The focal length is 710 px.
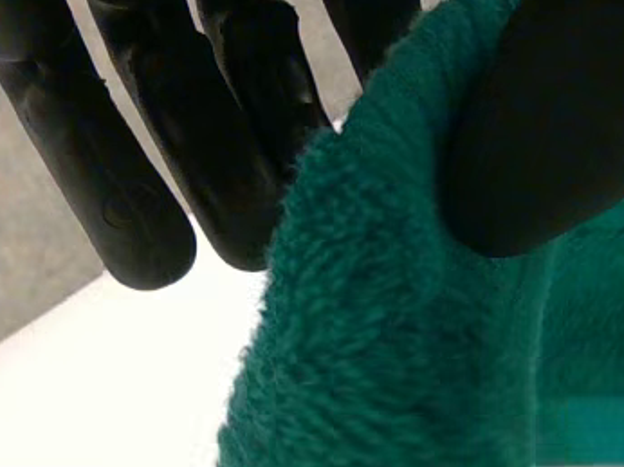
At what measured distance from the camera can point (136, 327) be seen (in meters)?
0.575

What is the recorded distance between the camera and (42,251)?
2.217 ft

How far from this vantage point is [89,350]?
0.580 m

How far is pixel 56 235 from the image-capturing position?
0.678m

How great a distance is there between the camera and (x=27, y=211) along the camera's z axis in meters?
0.664

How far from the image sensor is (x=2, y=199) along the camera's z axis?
0.655m

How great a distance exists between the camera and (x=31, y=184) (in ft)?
2.169

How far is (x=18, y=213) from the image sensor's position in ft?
2.173

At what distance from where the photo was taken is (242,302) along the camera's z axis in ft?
1.737
